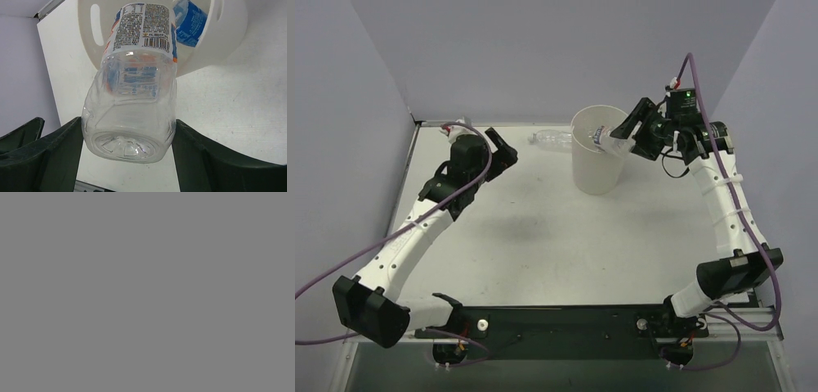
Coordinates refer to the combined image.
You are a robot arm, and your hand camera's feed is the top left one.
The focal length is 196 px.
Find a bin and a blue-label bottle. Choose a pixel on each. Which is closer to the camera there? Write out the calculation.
Bin: at (231, 23), depth: about 23.7 cm
Blue-label bottle: at (191, 22), depth: about 31.6 cm
Compare the depths: 23.7 < 31.6
Closer to the camera: bin
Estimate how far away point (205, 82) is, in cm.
42.0
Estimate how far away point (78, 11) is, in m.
0.274
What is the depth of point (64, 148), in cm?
9.9
